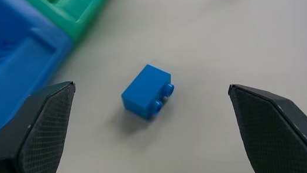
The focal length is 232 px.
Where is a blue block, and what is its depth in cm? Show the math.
Location: (148, 91)
Opposite edges: (133, 113), (163, 70)
Span in the image = √((163 - 133)² + (113 - 70)²) = 52 px
Real span ≈ 3.4 cm
Depth = focal length · real span / span in the image = 232 · 3.4 / 52 = 15.2 cm
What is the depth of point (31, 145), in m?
0.062
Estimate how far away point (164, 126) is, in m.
0.142
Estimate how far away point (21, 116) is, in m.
0.067
